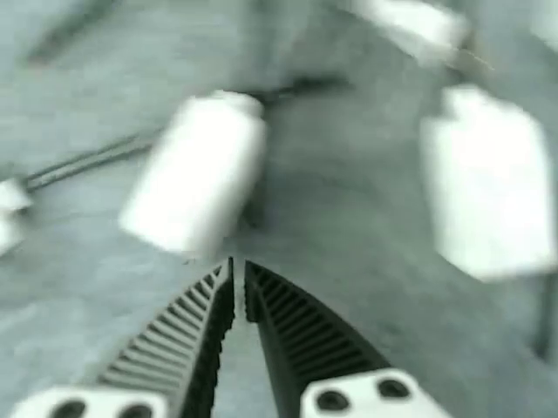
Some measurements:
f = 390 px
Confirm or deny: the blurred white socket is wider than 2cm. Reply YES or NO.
YES

